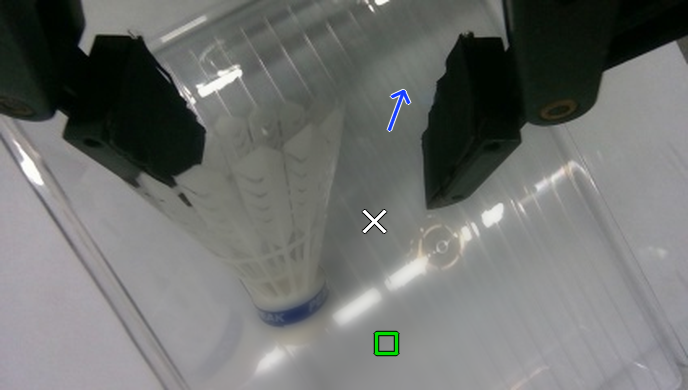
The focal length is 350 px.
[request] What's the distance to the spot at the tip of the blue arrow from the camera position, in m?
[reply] 0.147 m.
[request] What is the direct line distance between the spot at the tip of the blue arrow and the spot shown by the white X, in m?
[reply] It comes to 0.055 m.
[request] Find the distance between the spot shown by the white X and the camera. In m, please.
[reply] About 0.145 m from the camera.
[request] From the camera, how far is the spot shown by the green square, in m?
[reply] Close to 0.144 m.
